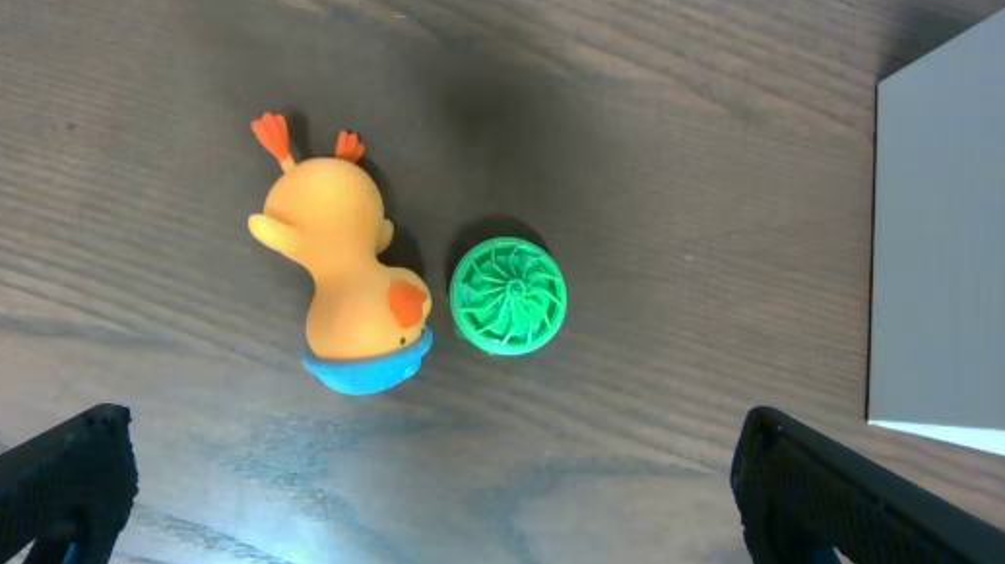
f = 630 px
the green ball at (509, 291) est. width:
5.0 centimeters.
